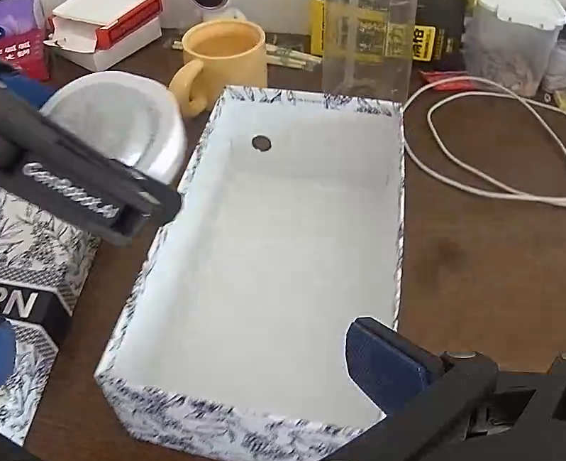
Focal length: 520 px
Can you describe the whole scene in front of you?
An open white box with a patterned exterior sits in the middle of a brown table, with dark gripper parts at the left and lower right. Behind it are a yellow-orange mug, a clear container and assorted packages, and a white cable curls on the table to the right. On the left are a round pale-lidded object and a matching patterned surface with a black band of lettering.
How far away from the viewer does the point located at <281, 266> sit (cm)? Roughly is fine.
44 centimeters
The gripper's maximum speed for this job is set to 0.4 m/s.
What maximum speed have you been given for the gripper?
0.4 m/s
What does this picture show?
It shows an open, empty-looking white box with a dark floral pattern on its outside, sitting on a brown tabletop among other items, with parts of a gripper reaching in from the sides.
